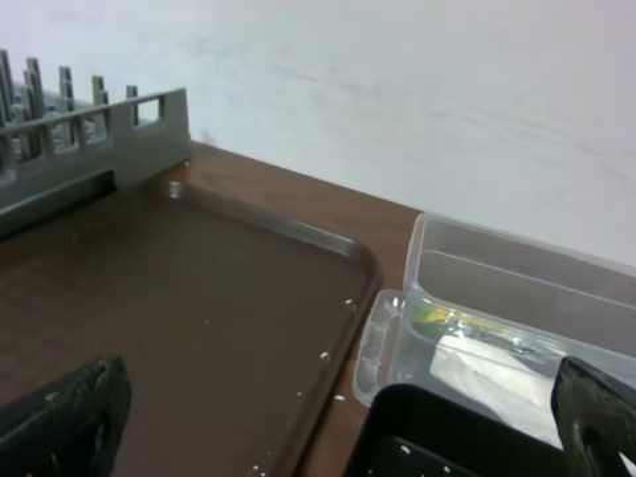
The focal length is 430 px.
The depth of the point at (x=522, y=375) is 30 cm.
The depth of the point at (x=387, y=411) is 27 cm.
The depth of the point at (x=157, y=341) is 32 cm.
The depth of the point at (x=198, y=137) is 68 cm.
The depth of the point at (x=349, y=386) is 32 cm.
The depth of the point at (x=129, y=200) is 48 cm.
